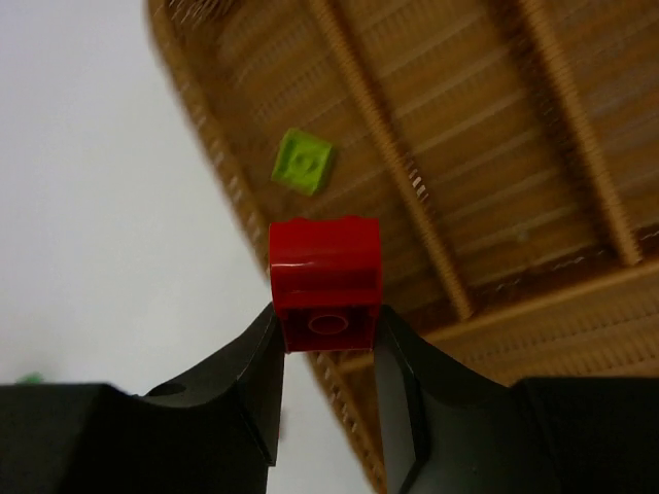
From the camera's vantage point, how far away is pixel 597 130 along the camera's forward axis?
22.9 centimetres

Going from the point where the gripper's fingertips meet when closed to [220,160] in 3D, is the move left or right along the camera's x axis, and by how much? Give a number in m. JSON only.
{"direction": "left", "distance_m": 0.070}

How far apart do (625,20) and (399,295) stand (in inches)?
8.05

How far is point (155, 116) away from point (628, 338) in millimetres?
378

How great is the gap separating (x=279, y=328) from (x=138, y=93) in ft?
0.991

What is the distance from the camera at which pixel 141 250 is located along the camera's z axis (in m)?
0.367

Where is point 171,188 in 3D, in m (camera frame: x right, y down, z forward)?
(-0.140, -0.054, 0.342)

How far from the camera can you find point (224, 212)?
33.0 centimetres

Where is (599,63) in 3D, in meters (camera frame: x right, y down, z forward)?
(0.146, -0.105, 0.222)

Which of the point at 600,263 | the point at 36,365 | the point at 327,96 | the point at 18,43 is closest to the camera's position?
the point at 600,263

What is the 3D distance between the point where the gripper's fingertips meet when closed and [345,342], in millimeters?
14

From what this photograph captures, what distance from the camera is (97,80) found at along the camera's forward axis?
1.138 feet

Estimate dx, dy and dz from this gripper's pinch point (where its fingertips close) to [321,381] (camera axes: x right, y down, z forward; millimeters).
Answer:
(-7, 61, 109)

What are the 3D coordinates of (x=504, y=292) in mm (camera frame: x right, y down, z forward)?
(100, 24, 241)

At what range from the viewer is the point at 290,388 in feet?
1.126

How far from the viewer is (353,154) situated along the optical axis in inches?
10.93

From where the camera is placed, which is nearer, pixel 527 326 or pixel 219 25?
pixel 527 326

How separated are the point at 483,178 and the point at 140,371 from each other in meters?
0.362

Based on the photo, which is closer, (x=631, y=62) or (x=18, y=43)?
(x=631, y=62)

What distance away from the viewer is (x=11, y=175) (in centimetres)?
40.6

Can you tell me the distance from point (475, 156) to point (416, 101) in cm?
5.1

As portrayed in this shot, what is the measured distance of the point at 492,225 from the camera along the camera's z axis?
258 mm

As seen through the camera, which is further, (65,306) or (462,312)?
(65,306)

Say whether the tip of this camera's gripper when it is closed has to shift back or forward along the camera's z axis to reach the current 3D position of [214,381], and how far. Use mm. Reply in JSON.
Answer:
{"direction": "back", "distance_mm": 71}

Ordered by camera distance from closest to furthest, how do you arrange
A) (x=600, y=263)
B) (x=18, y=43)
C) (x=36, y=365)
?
(x=600, y=263)
(x=18, y=43)
(x=36, y=365)

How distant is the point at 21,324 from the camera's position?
17.65 inches

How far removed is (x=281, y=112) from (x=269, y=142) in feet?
0.075
